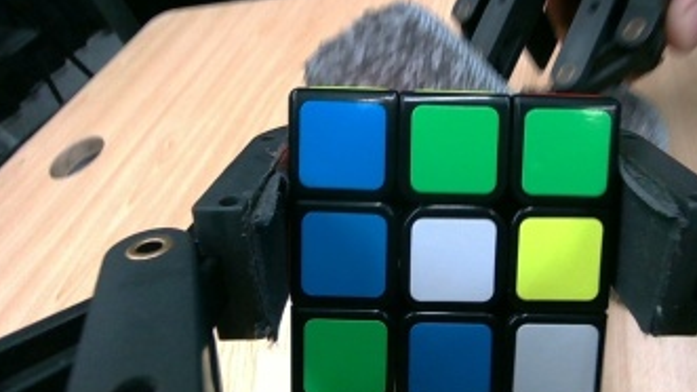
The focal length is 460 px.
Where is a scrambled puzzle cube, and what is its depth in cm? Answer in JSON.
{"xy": [453, 184], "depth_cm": 8.3}
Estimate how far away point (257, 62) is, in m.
0.433
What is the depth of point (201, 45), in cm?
48.6
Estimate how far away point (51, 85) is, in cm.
177.2
